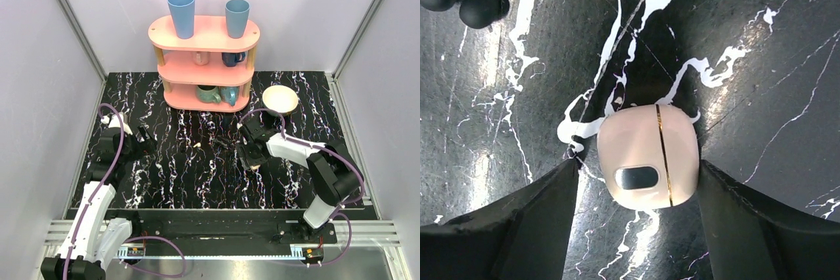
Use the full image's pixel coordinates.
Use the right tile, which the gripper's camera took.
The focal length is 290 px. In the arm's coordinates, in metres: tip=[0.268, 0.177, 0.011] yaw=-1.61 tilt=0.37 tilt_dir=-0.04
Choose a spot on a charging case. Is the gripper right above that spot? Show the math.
Charging case: at (648, 156)
Where the gripper would land: (634, 163)
Offset right in the image: about 0.006 m
Offset up in the image: about 0.019 m
Image right, in the arm's axes = (cos(yaw), sin(yaw)) = (cos(-1.61), sin(-1.61)) = (-0.039, -0.999)
Image up, in the arm's axes = (-sin(yaw), cos(yaw)) = (0.999, -0.039)
Move = offset right * image right + offset up * image up = 0.006 * (-0.039, -0.999) + 0.019 * (0.999, -0.039) = (0.019, -0.007) m
Target = tip + move = (0.268, 0.177) + (0.019, -0.007) = (0.287, 0.170) m
Distance to move = sqrt(0.019^2 + (-0.007)^2) = 0.02025 m
Lined up (within 0.02 m)? 0.02025 >= 0.02, so no
